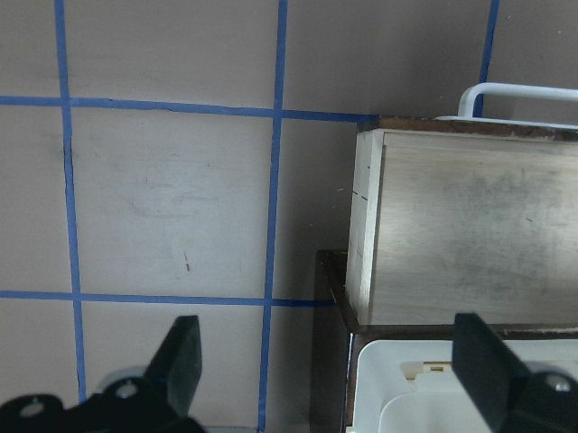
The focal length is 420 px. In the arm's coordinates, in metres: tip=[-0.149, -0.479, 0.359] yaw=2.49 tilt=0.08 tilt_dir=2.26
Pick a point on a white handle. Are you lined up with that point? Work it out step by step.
White handle: pixel (500, 89)
Going straight down, the gripper lands at: (289, 181)
Offset right in the image: about 0.172 m
Offset up in the image: about 0.095 m
Image right, in the arm's axes = (cos(yaw), sin(yaw)) = (cos(2.49), sin(2.49)) = (-0.795, 0.606)
Image up, in the arm's axes = (-sin(yaw), cos(yaw)) = (-0.606, -0.795)
Move = offset right * image right + offset up * image up = 0.172 * (-0.795, 0.606) + 0.095 * (-0.606, -0.795) = (-0.194, 0.029) m
Goal = tip + move = (-0.149, -0.479) + (-0.194, 0.029) = (-0.343, -0.450) m
Distance to move = sqrt((-0.194)^2 + 0.029^2) = 0.196 m
Lined up (within 0.02 m)? 0.196 >= 0.02, so no
